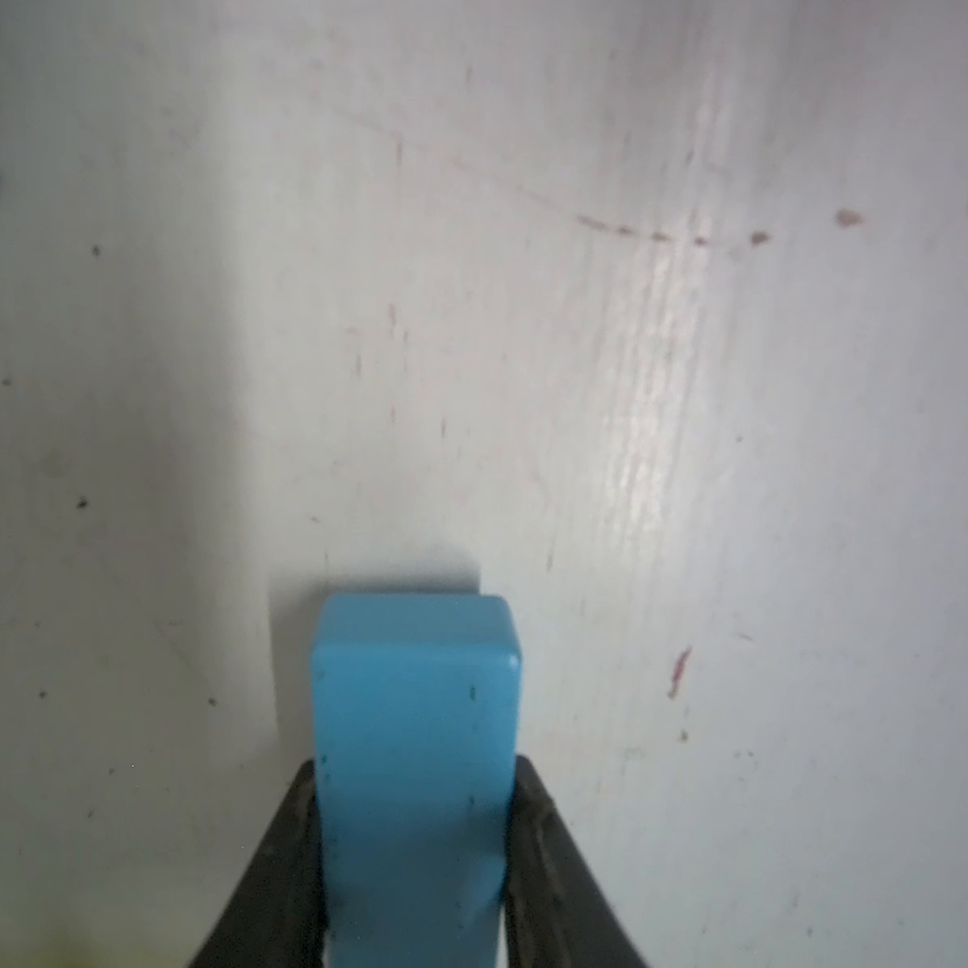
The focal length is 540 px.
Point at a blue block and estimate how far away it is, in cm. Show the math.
Pixel: (414, 667)
Endpoints: (317, 781), (513, 781)
Size in the image = 513 - 317 = 196 px
Real size ~ 2.8 cm
Depth = focal length * real size / size in the image = 540 * 2.8 / 196 = 7.7 cm
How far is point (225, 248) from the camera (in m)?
0.073
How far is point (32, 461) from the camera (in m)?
0.082
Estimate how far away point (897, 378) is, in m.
0.081
